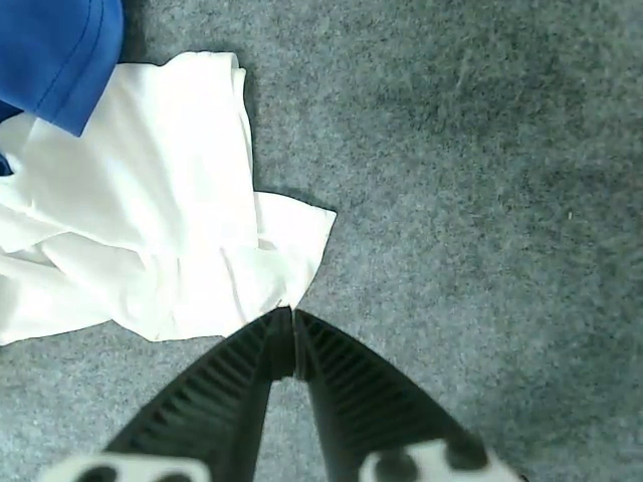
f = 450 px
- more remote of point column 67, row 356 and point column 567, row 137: point column 67, row 356
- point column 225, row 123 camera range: 0.20m
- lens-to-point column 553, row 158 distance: 0.21m
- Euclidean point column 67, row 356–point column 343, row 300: 0.16m
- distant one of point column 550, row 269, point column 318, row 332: point column 550, row 269
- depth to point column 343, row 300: 0.23m
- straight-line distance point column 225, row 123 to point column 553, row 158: 0.15m
